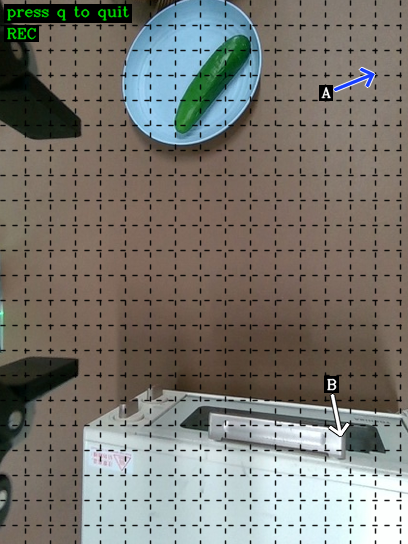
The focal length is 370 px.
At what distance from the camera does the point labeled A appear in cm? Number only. 51
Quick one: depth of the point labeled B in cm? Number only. 34
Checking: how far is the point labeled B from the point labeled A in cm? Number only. 47
